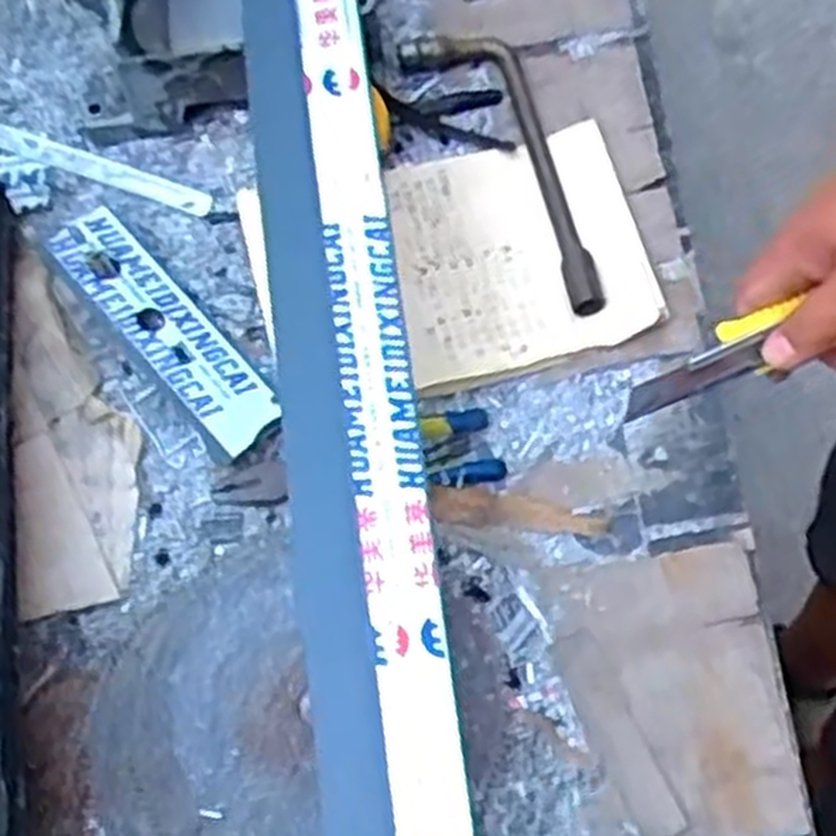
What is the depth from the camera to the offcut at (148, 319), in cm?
74.8
